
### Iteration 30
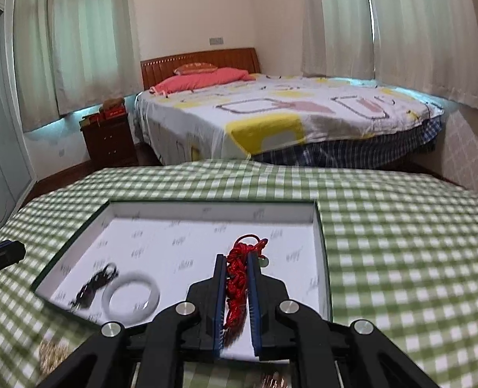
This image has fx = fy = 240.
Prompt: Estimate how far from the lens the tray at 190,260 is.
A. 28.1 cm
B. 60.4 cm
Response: A

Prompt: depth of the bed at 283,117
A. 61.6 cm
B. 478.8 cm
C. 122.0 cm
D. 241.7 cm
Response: A

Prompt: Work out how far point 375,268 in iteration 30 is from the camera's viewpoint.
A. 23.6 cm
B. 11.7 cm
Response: A


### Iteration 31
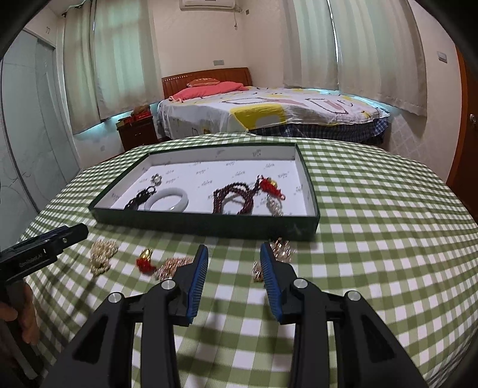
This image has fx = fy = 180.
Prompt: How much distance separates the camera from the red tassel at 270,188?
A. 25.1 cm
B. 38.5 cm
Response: A

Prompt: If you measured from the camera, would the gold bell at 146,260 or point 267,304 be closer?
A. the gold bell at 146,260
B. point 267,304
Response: B


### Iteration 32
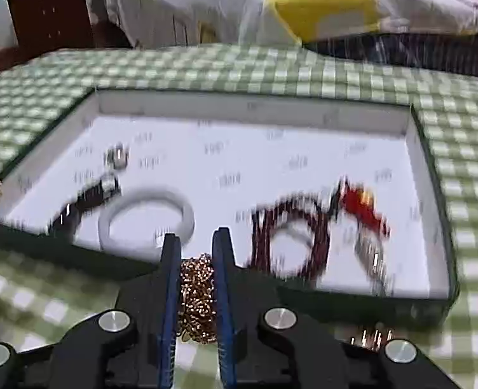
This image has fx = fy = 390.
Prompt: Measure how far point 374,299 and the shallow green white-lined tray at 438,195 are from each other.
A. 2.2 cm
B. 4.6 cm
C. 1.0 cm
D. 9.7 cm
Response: D

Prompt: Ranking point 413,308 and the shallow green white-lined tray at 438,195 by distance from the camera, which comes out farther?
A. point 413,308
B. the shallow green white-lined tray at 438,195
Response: B

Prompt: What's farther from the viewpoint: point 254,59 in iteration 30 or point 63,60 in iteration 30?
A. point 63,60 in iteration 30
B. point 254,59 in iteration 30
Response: B

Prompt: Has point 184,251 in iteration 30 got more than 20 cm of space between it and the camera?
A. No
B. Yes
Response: B

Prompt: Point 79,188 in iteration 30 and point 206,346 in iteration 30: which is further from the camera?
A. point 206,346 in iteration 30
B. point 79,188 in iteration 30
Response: B

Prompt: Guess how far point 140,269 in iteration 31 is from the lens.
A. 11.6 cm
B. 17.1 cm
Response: B

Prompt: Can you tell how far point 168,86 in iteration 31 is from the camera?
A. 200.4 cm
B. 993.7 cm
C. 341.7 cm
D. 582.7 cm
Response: A

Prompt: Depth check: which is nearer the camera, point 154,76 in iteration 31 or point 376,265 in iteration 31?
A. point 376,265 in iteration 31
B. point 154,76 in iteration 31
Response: A

